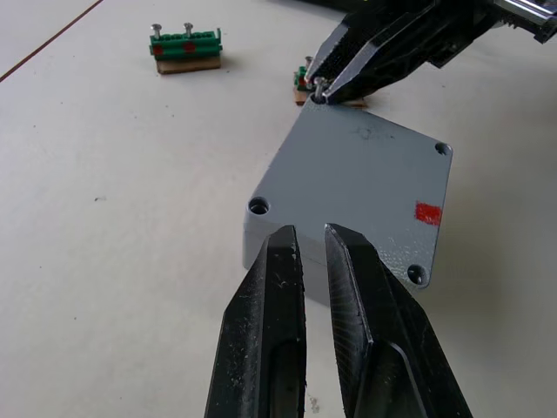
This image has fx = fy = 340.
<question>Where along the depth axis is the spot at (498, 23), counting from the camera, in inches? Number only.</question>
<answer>6</answer>
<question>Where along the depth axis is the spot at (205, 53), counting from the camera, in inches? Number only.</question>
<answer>9</answer>
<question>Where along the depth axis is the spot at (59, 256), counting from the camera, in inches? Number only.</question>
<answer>6</answer>
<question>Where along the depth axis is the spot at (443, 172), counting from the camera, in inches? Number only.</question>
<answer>6</answer>
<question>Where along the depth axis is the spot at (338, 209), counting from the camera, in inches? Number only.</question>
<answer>5</answer>
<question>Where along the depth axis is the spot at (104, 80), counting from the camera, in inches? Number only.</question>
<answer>9</answer>
